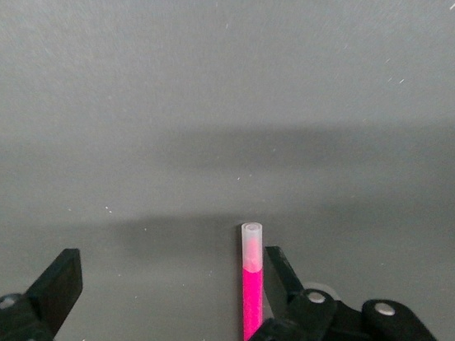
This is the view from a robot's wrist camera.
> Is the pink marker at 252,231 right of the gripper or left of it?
Right.
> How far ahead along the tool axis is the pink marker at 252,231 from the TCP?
Around 2.7 in.
